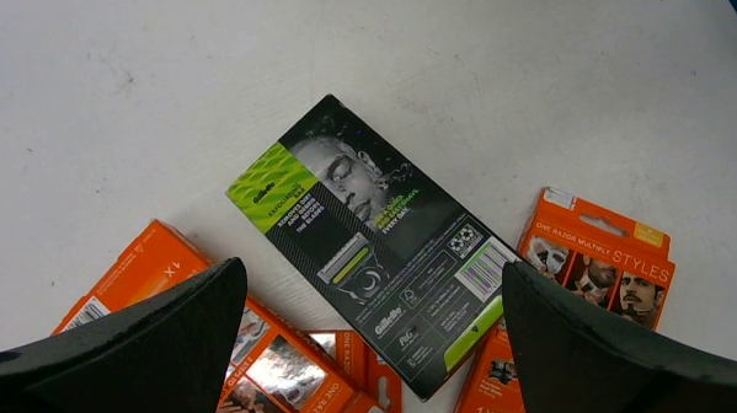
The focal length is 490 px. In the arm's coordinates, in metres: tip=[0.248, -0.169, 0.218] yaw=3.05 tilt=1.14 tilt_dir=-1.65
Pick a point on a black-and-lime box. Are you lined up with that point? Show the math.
Black-and-lime box: pixel (406, 263)
Going straight down, the gripper lands at: (390, 300)
Error right in the image ≈ 0.009 m
Error up in the image ≈ 0.021 m
Image right, in the arm's axes = (cos(yaw), sin(yaw)) = (cos(3.05), sin(3.05)) = (-0.996, 0.091)
Image up, in the arm's axes = (-sin(yaw), cos(yaw)) = (-0.091, -0.996)
Move = error right * image right + error up * image up = 0.009 * (-0.996, 0.091) + 0.021 * (-0.091, -0.996) = (-0.011, -0.020) m
New position = tip + move = (0.248, -0.169) + (-0.011, -0.020) = (0.237, -0.189) m
Distance to move = sqrt((-0.011)^2 + (-0.020)^2) = 0.023 m
Lined up (within 0.02 m)? 0.023 >= 0.02, so no
